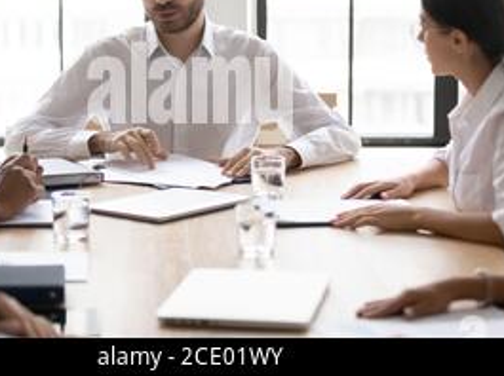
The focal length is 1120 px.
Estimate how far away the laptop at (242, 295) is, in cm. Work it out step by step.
Edges: (167, 296), (323, 302)
True span ≈ 22.4 cm
Span in the image = sqrt((323 - 167)^2 + (302 - 296)^2) = 156 px
Distance from the camera = focal length * true span / span in the image = 1120 * 22.4 / 156 = 160.8 cm
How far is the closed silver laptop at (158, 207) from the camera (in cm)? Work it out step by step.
Edges: (94, 213), (246, 195)
True span ≈ 31.8 cm
Span in the image = sqrt((246 - 94)^2 + (213 - 195)^2) = 153 px
Distance from the camera = focal length * true span / span in the image = 1120 * 31.8 / 153 = 232.8 cm
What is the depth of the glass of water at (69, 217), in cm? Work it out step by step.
Edges: (72, 191), (71, 250)
True span ≈ 11.1 cm
Span in the image = sqrt((72 - 71)^2 + (250 - 191)^2) = 59 px
Distance from the camera = focal length * true span / span in the image = 1120 * 11.1 / 59 = 210.7 cm
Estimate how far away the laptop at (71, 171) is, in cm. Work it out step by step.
Edges: (42, 176), (103, 172)
True span ≈ 14.2 cm
Span in the image = sqrt((103 - 42)^2 + (176 - 172)^2) = 61 px
Distance from the camera = focal length * true span / span in the image = 1120 * 14.2 / 61 = 260.7 cm
